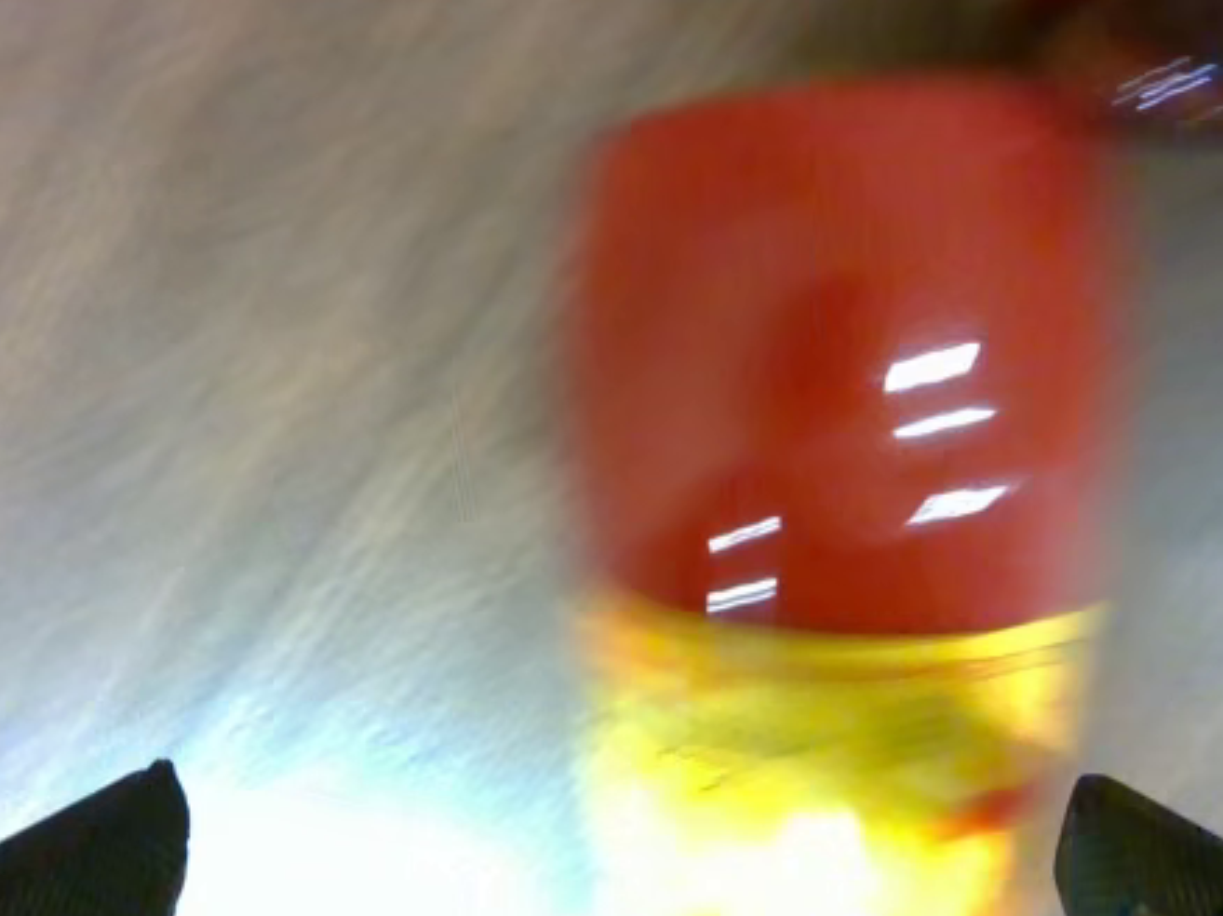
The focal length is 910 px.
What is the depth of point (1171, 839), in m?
0.076
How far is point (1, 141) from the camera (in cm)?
14.9
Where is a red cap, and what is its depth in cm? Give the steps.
Position in the image: (931, 208)
Edge pixels: (568, 356), (1107, 356)
Span in the image = 1107 - 568 = 539 px
Real span ~ 7.6 cm
Depth = focal length * real span / span in the image = 910 * 7.6 / 539 = 12.8 cm
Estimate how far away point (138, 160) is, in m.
0.146
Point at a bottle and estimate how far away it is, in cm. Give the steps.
Position in the image: (763, 199)
Edge pixels: (583, 530), (1102, 534)
Span in the image = sqrt((1102 - 583)**2 + (534 - 530)**2) = 519 px
Real span ~ 7.6 cm
Depth = focal length * real span / span in the image = 910 * 7.6 / 519 = 13.3 cm
